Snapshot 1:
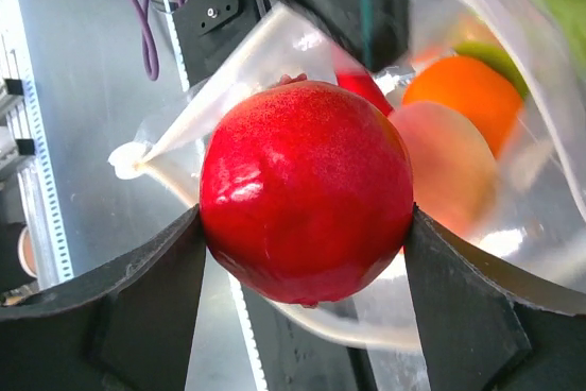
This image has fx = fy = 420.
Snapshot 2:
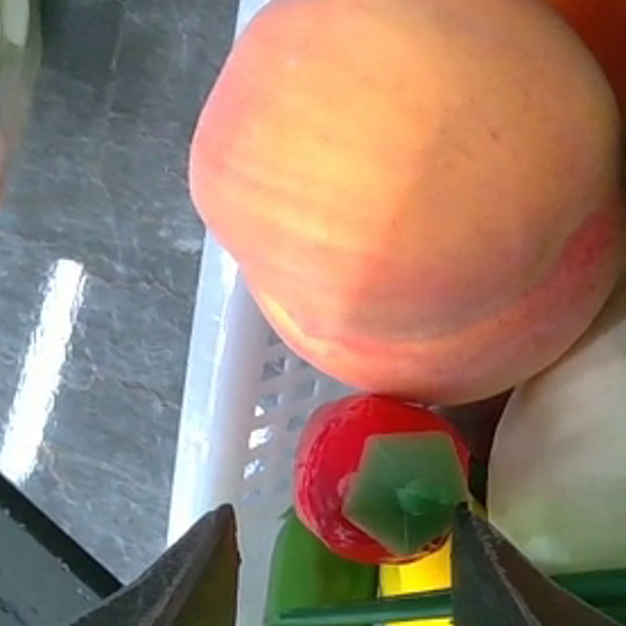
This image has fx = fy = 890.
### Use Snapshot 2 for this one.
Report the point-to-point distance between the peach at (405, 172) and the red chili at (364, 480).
approx 1.9 inches

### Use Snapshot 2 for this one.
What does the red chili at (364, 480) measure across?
Close to 1.2 inches.

